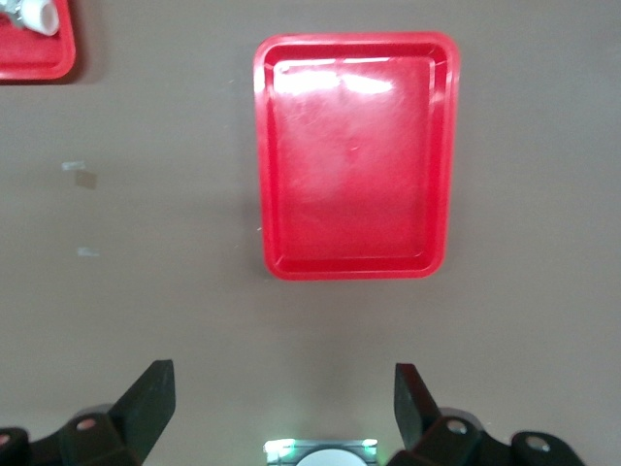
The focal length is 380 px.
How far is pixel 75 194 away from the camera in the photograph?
1.815 feet

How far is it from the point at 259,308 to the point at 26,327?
15.23 inches

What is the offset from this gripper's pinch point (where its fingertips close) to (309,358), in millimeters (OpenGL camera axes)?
(4, -149, -467)

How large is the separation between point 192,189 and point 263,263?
0.502 feet

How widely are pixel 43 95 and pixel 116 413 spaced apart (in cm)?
56.6

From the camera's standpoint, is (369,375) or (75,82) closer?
(75,82)

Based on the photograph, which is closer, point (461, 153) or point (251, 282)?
point (461, 153)

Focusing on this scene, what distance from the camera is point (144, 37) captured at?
49.6 centimetres

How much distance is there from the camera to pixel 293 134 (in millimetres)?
530

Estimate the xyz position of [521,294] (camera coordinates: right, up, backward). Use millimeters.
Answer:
(335, -97, -599)

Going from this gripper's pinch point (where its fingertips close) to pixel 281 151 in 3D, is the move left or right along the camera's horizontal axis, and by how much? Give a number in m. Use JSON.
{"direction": "left", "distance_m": 0.033}

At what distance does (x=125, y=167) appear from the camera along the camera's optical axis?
543mm

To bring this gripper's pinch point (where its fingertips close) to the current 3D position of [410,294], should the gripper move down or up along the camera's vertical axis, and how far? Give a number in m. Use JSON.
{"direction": "down", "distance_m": 0.036}

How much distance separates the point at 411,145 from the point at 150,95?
0.37 m

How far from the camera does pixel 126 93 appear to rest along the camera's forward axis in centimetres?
51.6

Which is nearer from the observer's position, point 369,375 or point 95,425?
point 95,425

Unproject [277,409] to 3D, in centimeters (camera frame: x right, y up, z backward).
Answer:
(-6.3, -30.7, -65.8)

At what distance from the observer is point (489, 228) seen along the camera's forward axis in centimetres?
56.9

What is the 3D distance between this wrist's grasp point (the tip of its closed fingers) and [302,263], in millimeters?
411

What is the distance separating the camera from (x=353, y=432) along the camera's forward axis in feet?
2.21

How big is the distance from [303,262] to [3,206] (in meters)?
0.46

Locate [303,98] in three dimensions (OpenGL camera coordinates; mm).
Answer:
(-13, 187, -517)

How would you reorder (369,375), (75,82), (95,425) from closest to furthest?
(95,425) < (75,82) < (369,375)

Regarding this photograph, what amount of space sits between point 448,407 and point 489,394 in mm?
74

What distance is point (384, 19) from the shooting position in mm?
491

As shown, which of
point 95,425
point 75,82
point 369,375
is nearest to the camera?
point 95,425

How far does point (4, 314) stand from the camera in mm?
605
